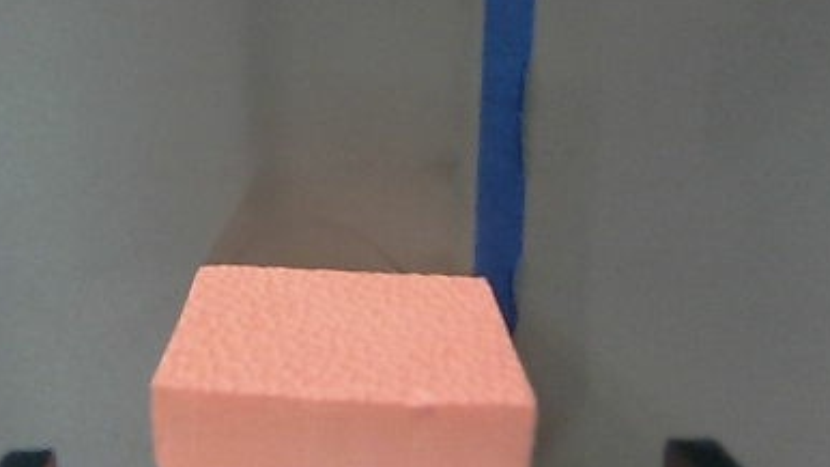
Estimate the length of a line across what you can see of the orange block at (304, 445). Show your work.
True size ≈ 5.6 cm
Edges: (155, 445), (532, 445)
Apparent size = 532 - 155 = 377 px
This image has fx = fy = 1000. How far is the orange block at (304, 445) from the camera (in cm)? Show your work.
Distance = focal length × true size / apparent size = 1000 × 5.6 / 377 = 14.9 cm
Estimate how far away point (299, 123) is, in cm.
20.0
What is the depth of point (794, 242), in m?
0.200
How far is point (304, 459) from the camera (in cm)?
14.9
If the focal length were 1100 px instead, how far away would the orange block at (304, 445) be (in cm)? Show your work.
Distance = focal length × true size / apparent size = 1100 × 5.6 / 377 = 16.3 cm
